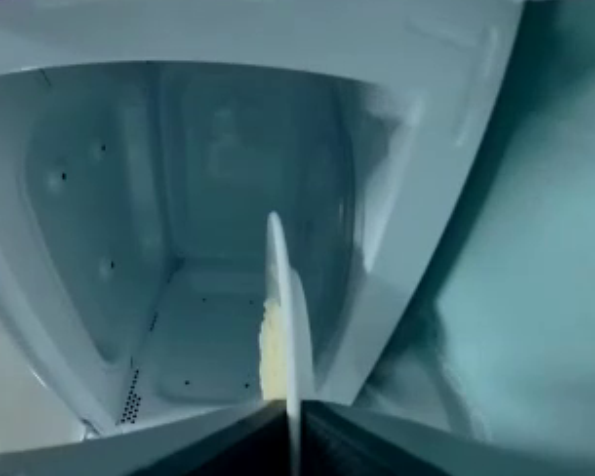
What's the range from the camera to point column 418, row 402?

about 154 mm

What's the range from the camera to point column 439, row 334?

about 146 mm

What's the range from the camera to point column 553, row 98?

about 87 mm

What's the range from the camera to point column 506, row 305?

about 105 mm

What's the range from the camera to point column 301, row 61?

about 80 mm

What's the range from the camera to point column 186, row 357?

about 300 mm

